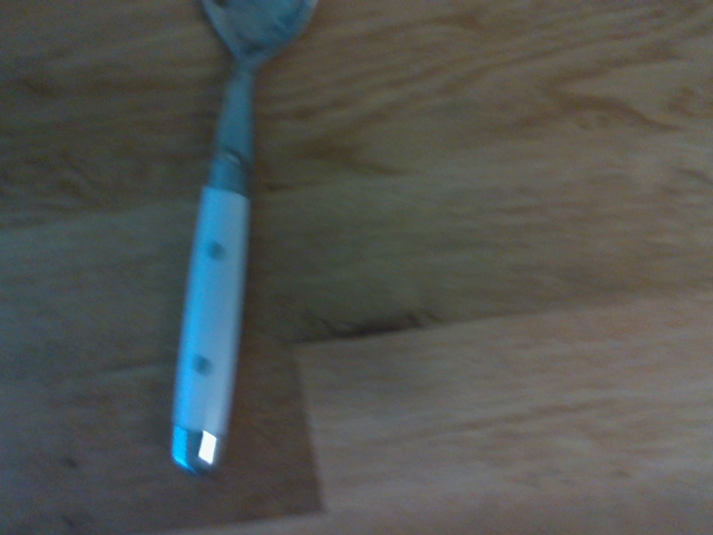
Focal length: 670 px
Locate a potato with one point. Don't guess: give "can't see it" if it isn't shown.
can't see it
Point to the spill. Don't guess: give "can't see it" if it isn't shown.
can't see it
